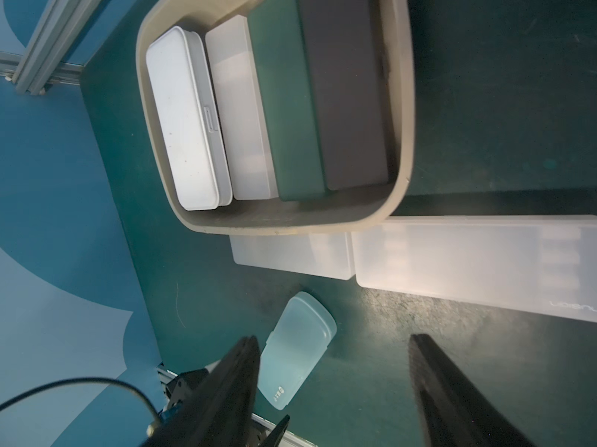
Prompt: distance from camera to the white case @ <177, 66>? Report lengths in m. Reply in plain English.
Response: It's roughly 0.290 m from the lens.

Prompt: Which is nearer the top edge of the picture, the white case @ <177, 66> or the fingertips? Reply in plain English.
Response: The white case @ <177, 66> is nearer the top of the picture than the fingertips.

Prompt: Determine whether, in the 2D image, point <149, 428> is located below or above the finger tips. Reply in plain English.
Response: Point <149, 428> appears below the finger tips in the 2D image.

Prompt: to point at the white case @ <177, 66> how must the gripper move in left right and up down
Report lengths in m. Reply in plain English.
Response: Go 0.179 m left and 0.103 m up.

